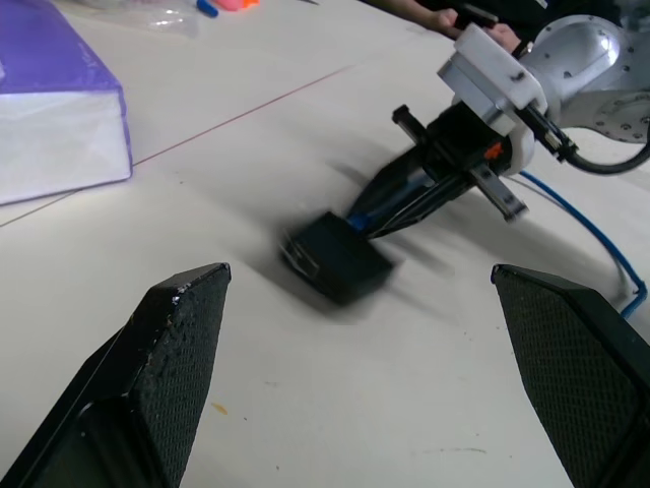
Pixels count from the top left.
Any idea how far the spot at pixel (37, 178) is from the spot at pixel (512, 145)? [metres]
about 0.268 meters
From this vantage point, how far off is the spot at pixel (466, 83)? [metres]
about 0.219 meters
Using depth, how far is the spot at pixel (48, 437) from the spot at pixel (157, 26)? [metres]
about 0.466 meters
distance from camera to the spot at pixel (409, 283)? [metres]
about 0.235 meters
